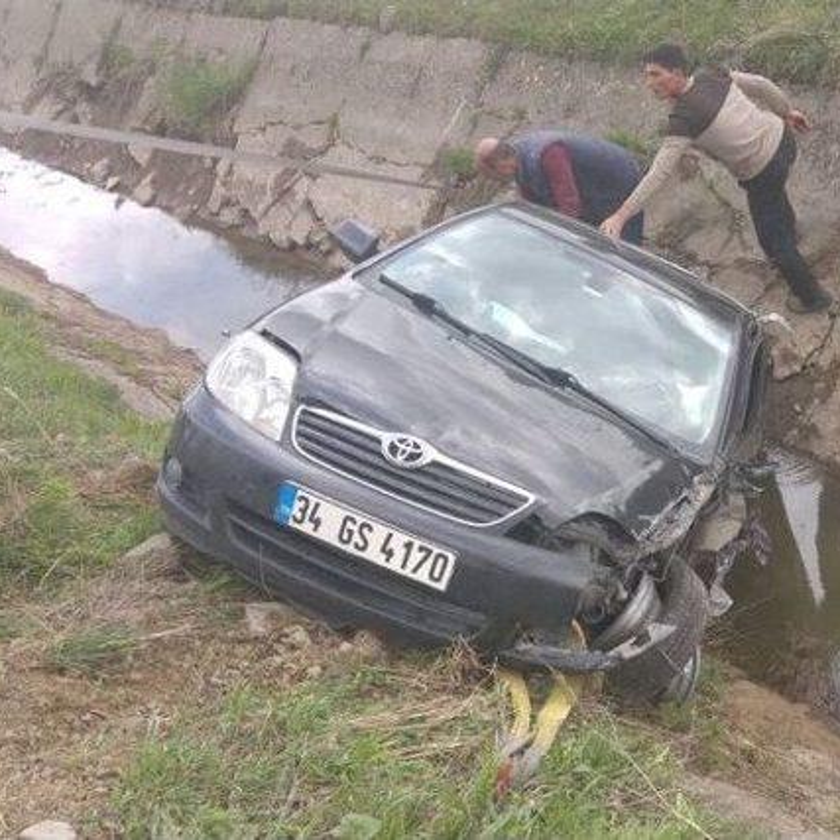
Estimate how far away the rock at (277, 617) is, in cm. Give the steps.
Edges: (243, 620), (304, 618)
Physical size ≈ 17.2 cm
Size in the image = √((304 − 243)² + (620 − 618)²) = 61 px
Focal length ≈ 1230 px
Depth = focal length × physical size / size in the image = 1230 × 17.2 / 61 = 346.8 cm
